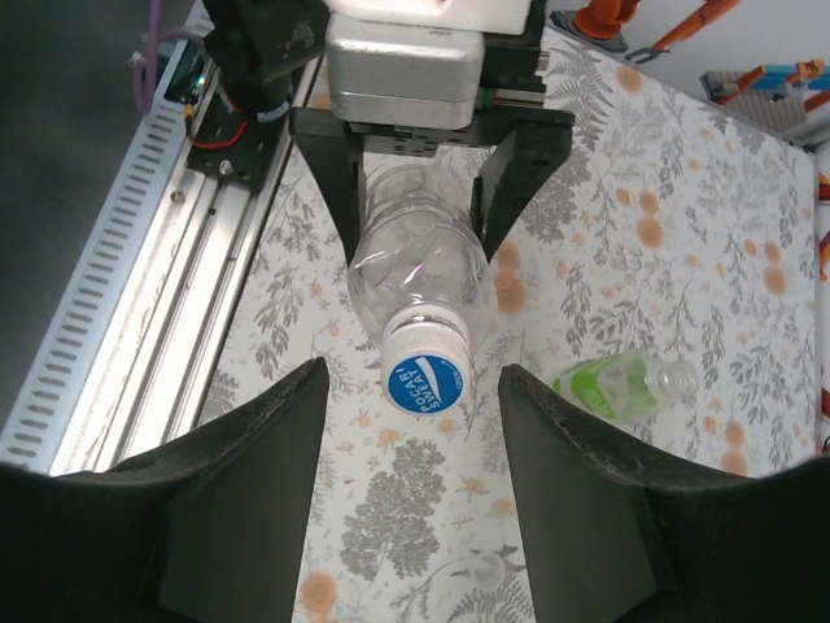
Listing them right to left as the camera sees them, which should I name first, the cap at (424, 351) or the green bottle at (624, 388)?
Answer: the green bottle
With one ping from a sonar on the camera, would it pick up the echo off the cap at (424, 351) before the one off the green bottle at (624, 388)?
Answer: yes
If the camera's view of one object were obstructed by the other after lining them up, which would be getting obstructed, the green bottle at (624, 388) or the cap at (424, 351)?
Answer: the green bottle
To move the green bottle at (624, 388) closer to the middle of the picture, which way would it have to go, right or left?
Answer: left
